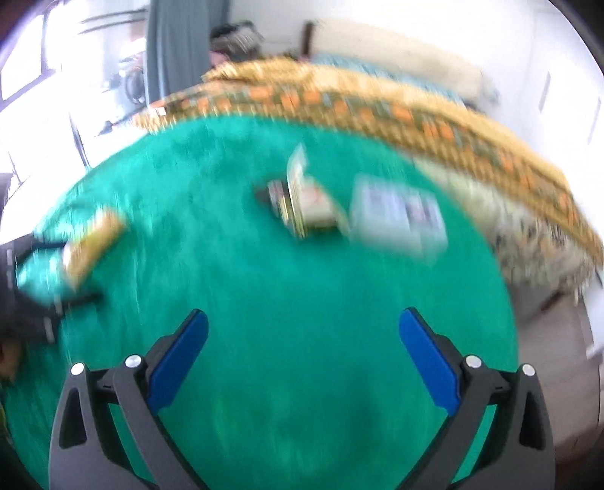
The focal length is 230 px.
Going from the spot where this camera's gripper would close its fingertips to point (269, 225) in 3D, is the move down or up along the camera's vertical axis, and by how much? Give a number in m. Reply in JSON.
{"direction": "up", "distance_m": 0.057}

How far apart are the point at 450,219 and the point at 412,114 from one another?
0.28m

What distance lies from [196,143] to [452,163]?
49.4cm

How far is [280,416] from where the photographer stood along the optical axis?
4.22 inches

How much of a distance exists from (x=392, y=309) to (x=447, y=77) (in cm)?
232.7

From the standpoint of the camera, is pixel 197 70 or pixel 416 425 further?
pixel 197 70

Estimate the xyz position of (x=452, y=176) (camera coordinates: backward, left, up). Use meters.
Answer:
(-0.405, -0.325, 0.155)

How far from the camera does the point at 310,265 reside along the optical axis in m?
0.18

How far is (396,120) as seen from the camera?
0.38 m

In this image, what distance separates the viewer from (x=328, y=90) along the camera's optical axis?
40.1 centimetres

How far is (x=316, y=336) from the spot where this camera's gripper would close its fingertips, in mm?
27

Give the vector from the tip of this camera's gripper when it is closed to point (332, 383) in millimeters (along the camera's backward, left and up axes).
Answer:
(6, -18, -46)

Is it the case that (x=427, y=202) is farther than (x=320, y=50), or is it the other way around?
(x=320, y=50)

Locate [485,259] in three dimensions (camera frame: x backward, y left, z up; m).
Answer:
(-0.207, -0.214, -0.012)

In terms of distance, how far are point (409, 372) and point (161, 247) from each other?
0.717 feet

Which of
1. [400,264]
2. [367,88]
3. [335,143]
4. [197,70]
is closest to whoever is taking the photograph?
[400,264]

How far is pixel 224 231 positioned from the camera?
0.638ft

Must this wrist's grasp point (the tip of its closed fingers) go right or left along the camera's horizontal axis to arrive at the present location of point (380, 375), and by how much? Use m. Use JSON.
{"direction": "right", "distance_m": 0.050}

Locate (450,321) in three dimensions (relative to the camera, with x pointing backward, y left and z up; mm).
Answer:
(-155, -122, -60)

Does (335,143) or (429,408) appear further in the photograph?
(335,143)

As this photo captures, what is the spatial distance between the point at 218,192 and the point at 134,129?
484mm

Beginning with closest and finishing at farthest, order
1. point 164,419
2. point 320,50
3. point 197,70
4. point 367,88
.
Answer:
point 164,419 → point 367,88 → point 197,70 → point 320,50

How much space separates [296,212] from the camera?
19.0cm

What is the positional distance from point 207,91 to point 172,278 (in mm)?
525

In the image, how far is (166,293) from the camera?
14.9cm

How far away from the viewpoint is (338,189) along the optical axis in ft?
0.82

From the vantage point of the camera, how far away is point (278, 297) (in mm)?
160
